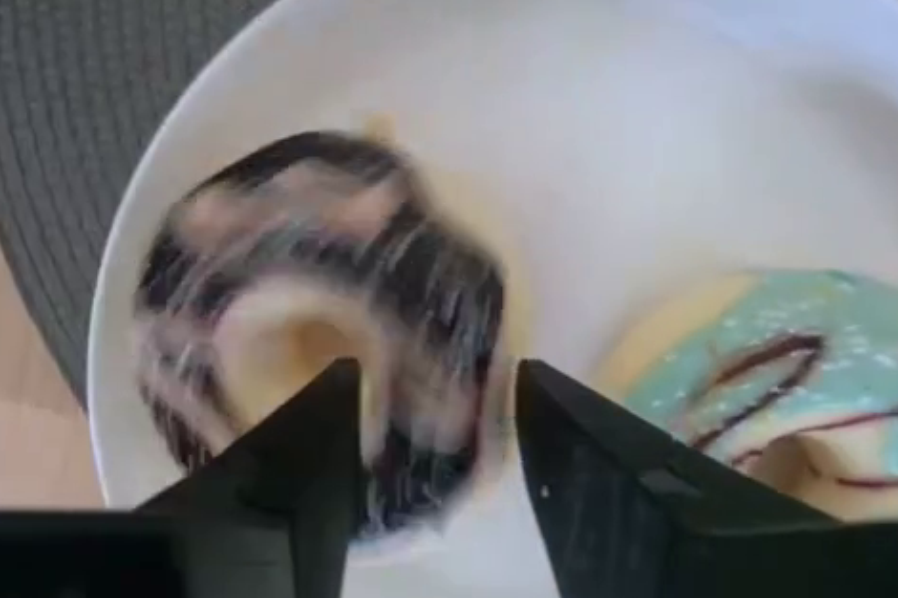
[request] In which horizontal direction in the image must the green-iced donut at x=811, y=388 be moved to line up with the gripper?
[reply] Left
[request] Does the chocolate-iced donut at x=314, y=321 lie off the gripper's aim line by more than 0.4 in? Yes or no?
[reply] Yes
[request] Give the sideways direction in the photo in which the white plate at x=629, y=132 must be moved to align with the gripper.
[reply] Left
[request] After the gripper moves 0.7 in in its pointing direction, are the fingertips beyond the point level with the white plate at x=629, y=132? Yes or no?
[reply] No
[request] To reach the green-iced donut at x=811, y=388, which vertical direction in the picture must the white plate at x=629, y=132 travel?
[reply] Down
